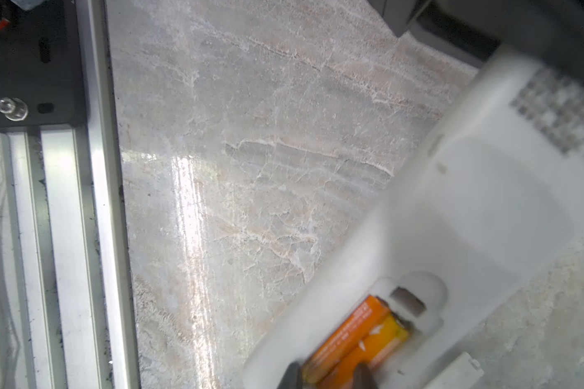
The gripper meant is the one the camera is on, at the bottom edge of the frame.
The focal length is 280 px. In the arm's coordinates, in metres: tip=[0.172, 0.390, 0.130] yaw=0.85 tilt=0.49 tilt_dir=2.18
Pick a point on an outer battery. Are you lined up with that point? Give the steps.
Outer battery: at (375, 349)
Spot straight below the gripper: (324, 376)
Error right in the image ≈ 0.016 m
Error up in the image ≈ 0.011 m
Image right, in the arm's axes = (cos(yaw), sin(yaw)) = (cos(0.85), sin(0.85)) = (0.660, 0.751)
Image up, in the arm's axes = (-sin(yaw), cos(yaw)) = (-0.751, 0.660)
Move = error right × image right + error up × image up = 0.016 × (0.660, 0.751) + 0.011 × (-0.751, 0.660) = (0.002, 0.019) m
Goal = tip + move = (0.172, 0.390) + (0.002, 0.019) = (0.174, 0.409) m
Distance to move = √(0.002² + 0.019²) = 0.019 m
Lined up (within 0.02 m)? 0.019 < 0.02, so yes
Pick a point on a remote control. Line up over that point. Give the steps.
Remote control: at (489, 212)
Spot straight below the gripper: (324, 376)
Error right in the image ≈ 0.040 m
Error up in the image ≈ 0.053 m
Image right, in the arm's axes = (cos(yaw), sin(yaw)) = (cos(0.85), sin(0.85)) = (0.660, 0.751)
Image up, in the arm's axes = (-sin(yaw), cos(yaw)) = (-0.751, 0.660)
Move = error right × image right + error up × image up = 0.040 × (0.660, 0.751) + 0.053 × (-0.751, 0.660) = (-0.013, 0.065) m
Goal = tip + move = (0.172, 0.390) + (-0.013, 0.065) = (0.159, 0.455) m
Distance to move = √((-0.013)² + 0.065²) = 0.066 m
Lined up to begin with (within 0.02 m)? 0.066 ≥ 0.02, so no
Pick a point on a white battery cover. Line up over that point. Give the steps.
White battery cover: at (446, 388)
Spot straight below the gripper: (324, 376)
Error right in the image ≈ 0.110 m
Error up in the image ≈ -0.071 m
Image right, in the arm's axes = (cos(yaw), sin(yaw)) = (cos(0.85), sin(0.85)) = (0.660, 0.751)
Image up, in the arm's axes = (-sin(yaw), cos(yaw)) = (-0.751, 0.660)
Move = error right × image right + error up × image up = 0.110 × (0.660, 0.751) + (-0.071) × (-0.751, 0.660) = (0.126, 0.036) m
Goal = tip + move = (0.172, 0.390) + (0.126, 0.036) = (0.298, 0.426) m
Distance to move = √(0.126² + 0.036²) = 0.131 m
Lined up to begin with (within 0.02 m)? 0.131 ≥ 0.02, so no
